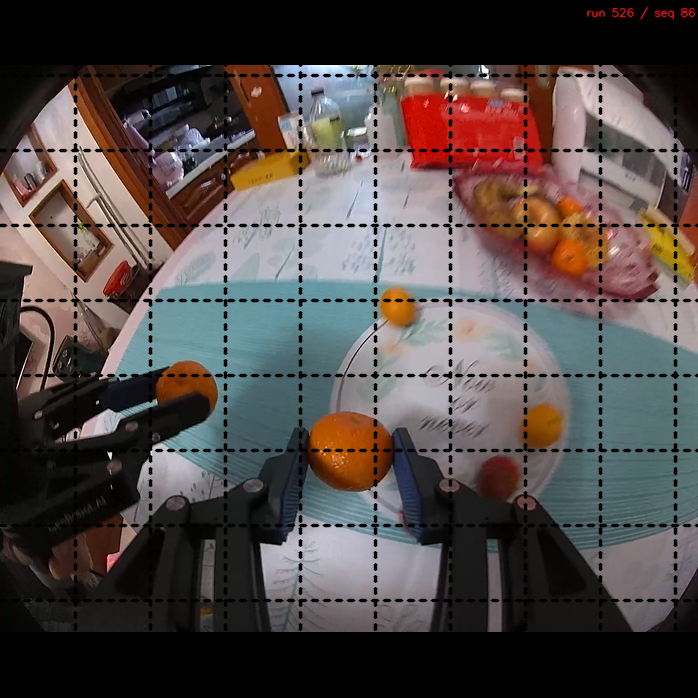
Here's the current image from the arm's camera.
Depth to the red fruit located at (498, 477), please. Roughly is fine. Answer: 14 centimetres
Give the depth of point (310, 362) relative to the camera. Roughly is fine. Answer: 24 centimetres
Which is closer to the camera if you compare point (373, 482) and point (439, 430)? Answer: Point (373, 482)
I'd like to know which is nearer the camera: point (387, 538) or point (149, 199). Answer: Point (387, 538)
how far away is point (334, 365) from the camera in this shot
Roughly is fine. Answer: 23 centimetres
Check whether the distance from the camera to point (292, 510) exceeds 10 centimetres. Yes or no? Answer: No
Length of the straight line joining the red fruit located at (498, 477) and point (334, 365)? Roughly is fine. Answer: 16 centimetres
